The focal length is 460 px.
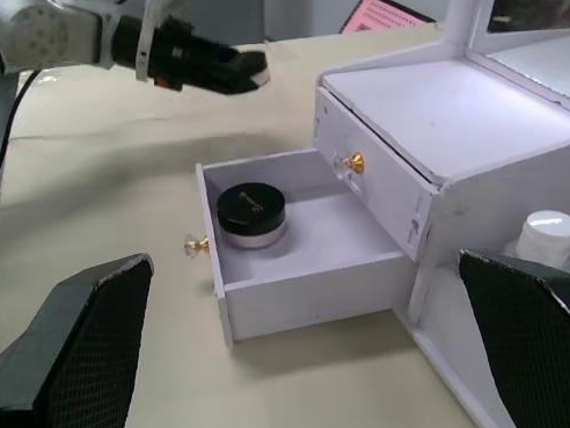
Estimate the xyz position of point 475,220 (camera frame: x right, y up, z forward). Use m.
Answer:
(0.105, -0.004, 0.256)

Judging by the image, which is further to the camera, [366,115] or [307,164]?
[307,164]

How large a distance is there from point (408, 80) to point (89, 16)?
0.277 meters

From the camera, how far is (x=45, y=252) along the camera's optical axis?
1.175 ft

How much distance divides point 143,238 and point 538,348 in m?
0.338

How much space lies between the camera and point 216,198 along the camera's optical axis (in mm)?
371

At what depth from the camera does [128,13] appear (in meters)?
0.417

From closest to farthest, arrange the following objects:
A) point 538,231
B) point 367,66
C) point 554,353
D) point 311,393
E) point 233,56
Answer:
point 554,353
point 538,231
point 311,393
point 367,66
point 233,56

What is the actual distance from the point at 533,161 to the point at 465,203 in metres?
0.042

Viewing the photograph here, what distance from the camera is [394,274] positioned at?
0.945ft

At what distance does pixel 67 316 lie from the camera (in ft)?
0.211

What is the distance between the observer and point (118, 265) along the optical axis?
0.086 m

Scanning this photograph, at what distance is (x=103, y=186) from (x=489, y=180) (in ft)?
1.110

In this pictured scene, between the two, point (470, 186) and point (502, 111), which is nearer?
point (470, 186)

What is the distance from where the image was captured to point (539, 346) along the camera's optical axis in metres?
0.076

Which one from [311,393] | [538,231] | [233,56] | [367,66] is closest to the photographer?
[538,231]

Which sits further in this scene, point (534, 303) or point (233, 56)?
point (233, 56)

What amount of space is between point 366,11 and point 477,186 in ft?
3.941

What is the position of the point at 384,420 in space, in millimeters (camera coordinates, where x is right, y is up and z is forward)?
(56, -117, 256)

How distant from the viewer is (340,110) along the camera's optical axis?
12.44 inches

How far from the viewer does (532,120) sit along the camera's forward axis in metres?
0.287

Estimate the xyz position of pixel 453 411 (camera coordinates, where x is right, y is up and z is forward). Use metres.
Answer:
(0.097, -0.114, 0.263)

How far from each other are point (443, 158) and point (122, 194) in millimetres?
293
